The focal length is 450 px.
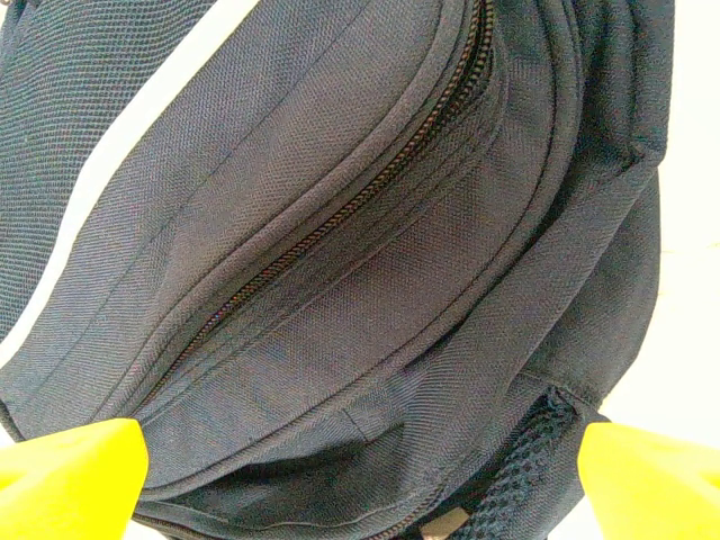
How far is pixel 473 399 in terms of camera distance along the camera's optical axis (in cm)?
12.1

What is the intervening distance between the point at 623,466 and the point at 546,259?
5.6cm

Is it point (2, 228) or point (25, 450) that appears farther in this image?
point (2, 228)

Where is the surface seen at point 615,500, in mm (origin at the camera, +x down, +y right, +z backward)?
(42, 47, -81)

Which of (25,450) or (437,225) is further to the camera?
(437,225)

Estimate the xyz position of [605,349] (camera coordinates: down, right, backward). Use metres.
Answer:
(0.023, 0.073, -0.131)

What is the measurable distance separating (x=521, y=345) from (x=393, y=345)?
3.4 cm

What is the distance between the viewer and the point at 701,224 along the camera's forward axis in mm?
138

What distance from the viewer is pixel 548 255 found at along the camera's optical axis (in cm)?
12.0

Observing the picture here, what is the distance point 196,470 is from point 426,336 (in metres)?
0.094

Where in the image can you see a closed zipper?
(371, 192)

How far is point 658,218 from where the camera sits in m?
0.136

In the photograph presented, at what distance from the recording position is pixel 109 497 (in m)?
0.082

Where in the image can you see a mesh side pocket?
(529,461)

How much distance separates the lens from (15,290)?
0.532 ft

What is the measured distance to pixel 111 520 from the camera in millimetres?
83

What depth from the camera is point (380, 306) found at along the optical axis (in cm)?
12.4

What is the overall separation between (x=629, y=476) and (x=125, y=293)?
0.441 feet

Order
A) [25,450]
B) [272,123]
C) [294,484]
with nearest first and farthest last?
[25,450], [272,123], [294,484]
